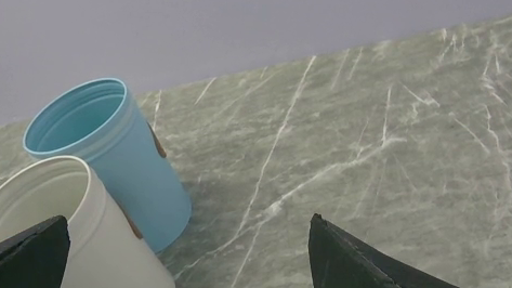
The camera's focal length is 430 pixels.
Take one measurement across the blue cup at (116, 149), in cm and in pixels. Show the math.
Actual size ≈ 17.8 cm
Endpoints: (54, 101), (191, 207)
Size in pixels = √((191 - 54)² + (207 - 101)²) = 173 px
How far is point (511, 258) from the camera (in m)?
0.314
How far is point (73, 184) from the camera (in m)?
0.362
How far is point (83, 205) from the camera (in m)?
0.291
